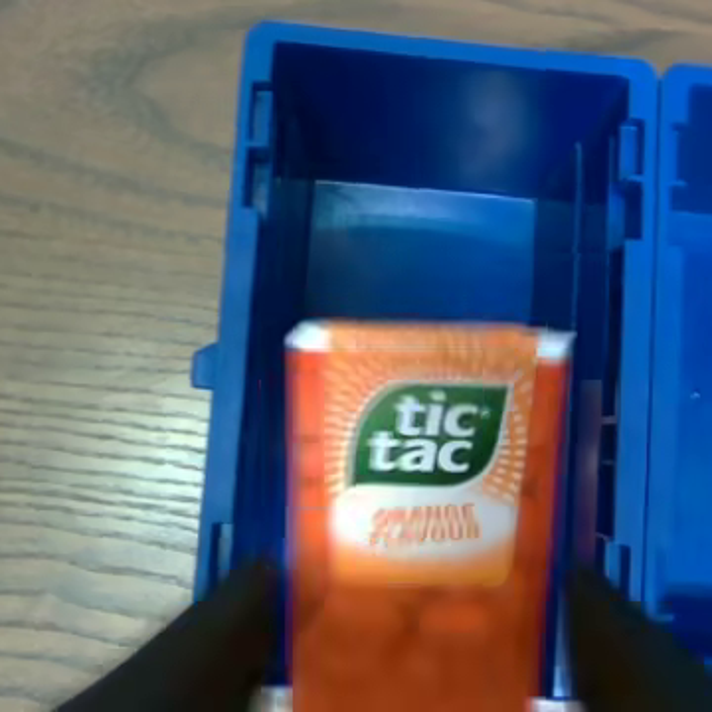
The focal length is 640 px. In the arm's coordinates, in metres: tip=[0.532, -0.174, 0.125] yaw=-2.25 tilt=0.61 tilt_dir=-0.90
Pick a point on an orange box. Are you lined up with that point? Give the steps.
Orange box: pixel (430, 475)
Spot straight below the gripper: (406, 594)
Offset right in the image ≈ 0.001 m
Offset up in the image ≈ 0.019 m
Image right, in the arm's axes = (cos(yaw), sin(yaw)) = (cos(-2.25), sin(-2.25)) = (-0.628, -0.778)
Image up, in the arm's axes = (-sin(yaw), cos(yaw)) = (0.778, -0.628)
Move = offset right × image right + offset up × image up = 0.001 × (-0.628, -0.778) + 0.019 × (0.778, -0.628) = (0.014, -0.013) m
New position = tip + move = (0.532, -0.174) + (0.014, -0.013) = (0.546, -0.187) m
Length of the move = √(0.014² + (-0.013)²) = 0.019 m
Lined up (within 0.02 m)? 0.019 < 0.02, so yes
